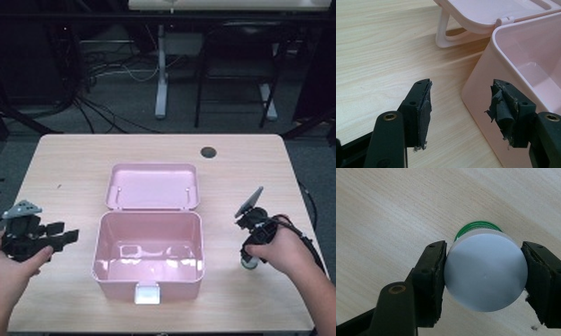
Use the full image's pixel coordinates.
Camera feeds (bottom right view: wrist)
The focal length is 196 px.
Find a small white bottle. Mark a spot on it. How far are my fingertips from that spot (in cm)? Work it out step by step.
Where the fingertips would meet: at (481, 255), depth ≈ 11.2 cm
Small white bottle: at (485, 272), depth ≈ 8.1 cm
Forward = object depth − fingertip depth = 8.1 − 11.2 = -3.1 cm
Right of the fingertips ≈ -0.1 cm
Down from the fingertips ≈ 0.6 cm
Straight-line distance = √(forward² + right² + down²) = √((-3.1)² + (-0.1)² + 0.6²) = 3.2 cm
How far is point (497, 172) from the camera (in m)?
0.134
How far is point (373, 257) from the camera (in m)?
0.149
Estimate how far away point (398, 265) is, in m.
0.150
